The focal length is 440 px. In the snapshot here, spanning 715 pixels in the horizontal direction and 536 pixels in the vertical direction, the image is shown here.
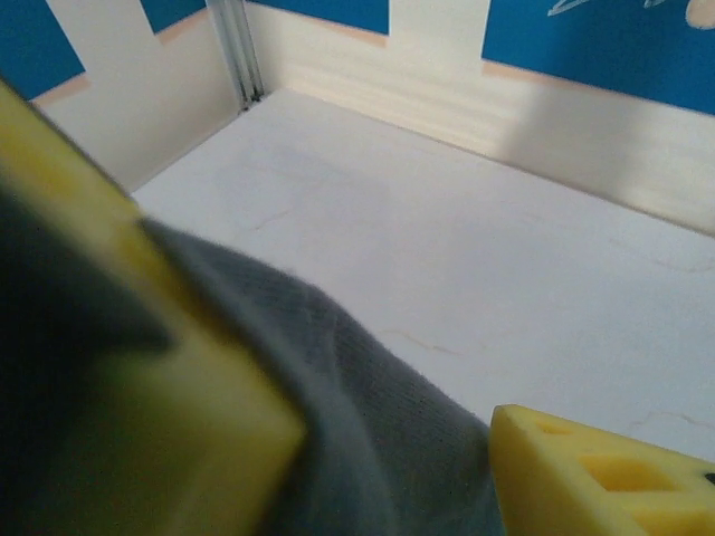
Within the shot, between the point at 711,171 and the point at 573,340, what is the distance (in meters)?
0.227

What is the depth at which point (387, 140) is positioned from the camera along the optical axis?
0.618m

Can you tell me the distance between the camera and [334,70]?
635mm

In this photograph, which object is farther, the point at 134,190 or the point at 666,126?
the point at 134,190

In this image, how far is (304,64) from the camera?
2.160 feet

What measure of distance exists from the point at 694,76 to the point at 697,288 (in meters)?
0.203

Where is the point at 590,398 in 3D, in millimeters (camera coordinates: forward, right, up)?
(378, 204, -113)

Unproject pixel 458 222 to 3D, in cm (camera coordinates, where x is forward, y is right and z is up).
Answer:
(51.3, 12.1, 5.3)

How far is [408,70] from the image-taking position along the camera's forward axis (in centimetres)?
56.3

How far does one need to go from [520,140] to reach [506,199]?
0.251 feet

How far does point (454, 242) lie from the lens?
0.496m

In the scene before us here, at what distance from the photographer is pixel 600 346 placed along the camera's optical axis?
1.336ft

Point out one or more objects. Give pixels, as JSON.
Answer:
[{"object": "grey cloth", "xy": [381, 413]}]

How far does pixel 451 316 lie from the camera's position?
0.437 m

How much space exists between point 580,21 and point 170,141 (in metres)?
0.562

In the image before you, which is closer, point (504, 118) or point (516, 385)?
point (516, 385)

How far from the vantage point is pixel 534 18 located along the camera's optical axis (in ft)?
1.436

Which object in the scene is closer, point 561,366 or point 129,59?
point 561,366
